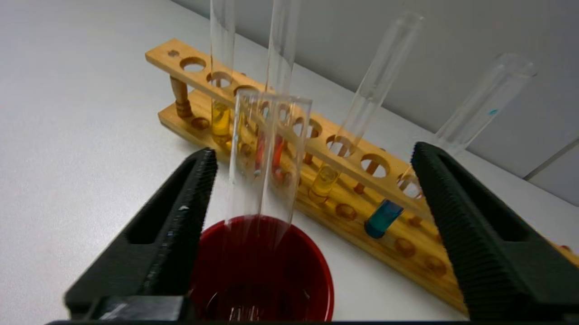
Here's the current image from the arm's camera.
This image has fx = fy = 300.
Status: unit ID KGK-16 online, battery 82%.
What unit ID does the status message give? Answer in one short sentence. The unit ID is KGK-16.
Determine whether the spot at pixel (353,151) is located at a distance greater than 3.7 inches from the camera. Yes.
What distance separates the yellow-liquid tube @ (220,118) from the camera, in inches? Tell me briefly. Maybe 10.9 inches.
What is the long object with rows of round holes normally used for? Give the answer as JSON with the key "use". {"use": "holding test tubes upright"}
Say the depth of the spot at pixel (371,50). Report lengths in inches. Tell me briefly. Roughly 15.1 inches.
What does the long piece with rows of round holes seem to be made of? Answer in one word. Wood
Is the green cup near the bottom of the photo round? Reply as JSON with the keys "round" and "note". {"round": true, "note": "The cup has a round rim, but it is red, not green."}
